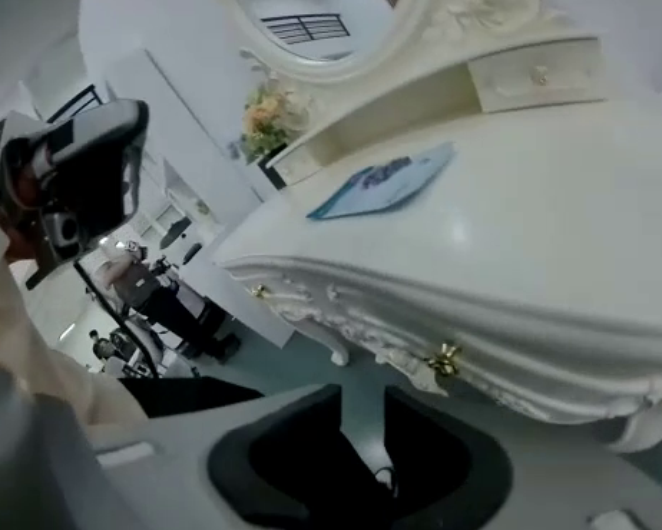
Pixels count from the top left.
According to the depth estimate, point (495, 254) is 88 millimeters from the camera.
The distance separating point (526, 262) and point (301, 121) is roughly 690 millimeters.
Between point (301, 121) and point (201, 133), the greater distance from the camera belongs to point (201, 133).
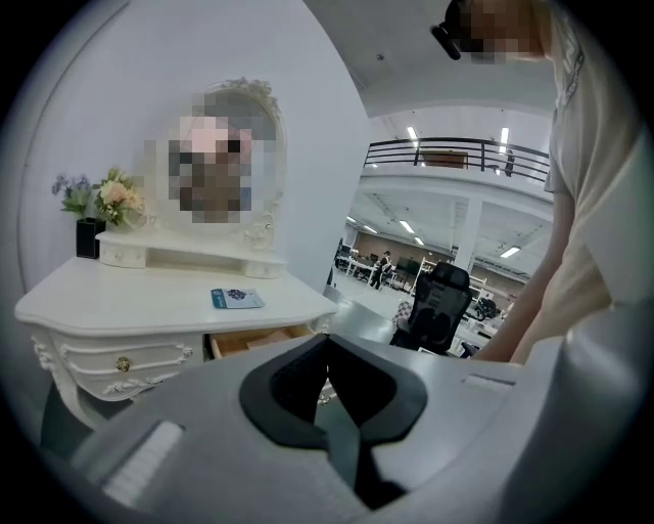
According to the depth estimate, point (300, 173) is 806 millimeters from the camera.
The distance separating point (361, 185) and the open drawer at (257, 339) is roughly 4061 millimeters.
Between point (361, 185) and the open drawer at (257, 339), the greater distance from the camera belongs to point (361, 185).
